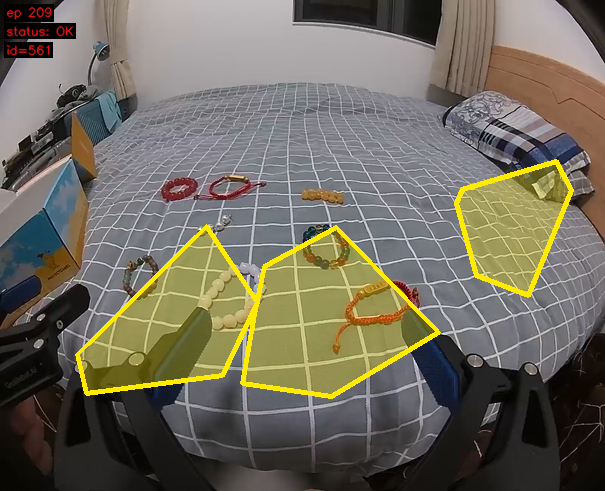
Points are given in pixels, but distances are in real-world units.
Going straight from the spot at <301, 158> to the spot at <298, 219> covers 199 millimeters.
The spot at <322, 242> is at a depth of 279 millimeters.
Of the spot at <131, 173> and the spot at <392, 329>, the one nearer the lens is the spot at <392, 329>.
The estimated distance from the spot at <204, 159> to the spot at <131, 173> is 198 millimeters.
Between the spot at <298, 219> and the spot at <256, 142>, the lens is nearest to the spot at <298, 219>.
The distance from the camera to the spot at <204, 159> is 447 millimeters.
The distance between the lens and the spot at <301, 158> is 447 millimeters.
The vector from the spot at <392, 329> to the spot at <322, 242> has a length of 132 millimeters.
